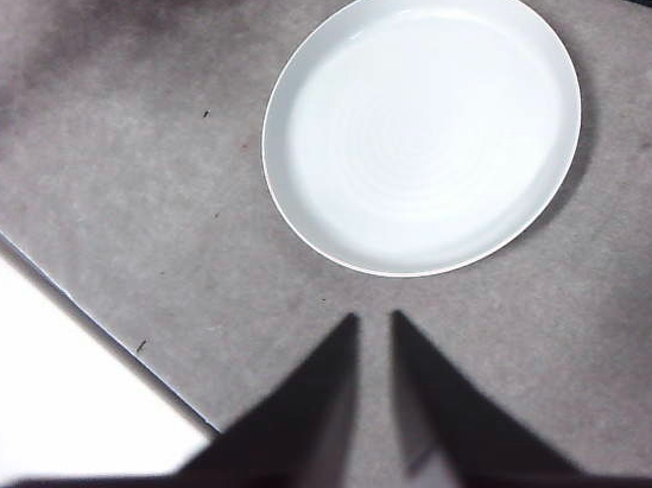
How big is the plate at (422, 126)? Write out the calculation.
True span ≈ 18.6 cm
Opposite edges: (306, 243), (536, 13)
Span in the image = √((536 − 306)² + (243 − 13)²) = 325 px
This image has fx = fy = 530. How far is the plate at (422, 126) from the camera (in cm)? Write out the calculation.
Distance = focal length × true span ÷ span in the image = 530 × 18.6 ÷ 325 = 30.3 cm
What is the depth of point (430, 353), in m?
0.099
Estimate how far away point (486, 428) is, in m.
0.075
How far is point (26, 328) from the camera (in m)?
0.363
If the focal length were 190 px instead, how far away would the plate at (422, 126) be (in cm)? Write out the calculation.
Distance = focal length × true span ÷ span in the image = 190 × 18.6 ÷ 325 = 10.9 cm
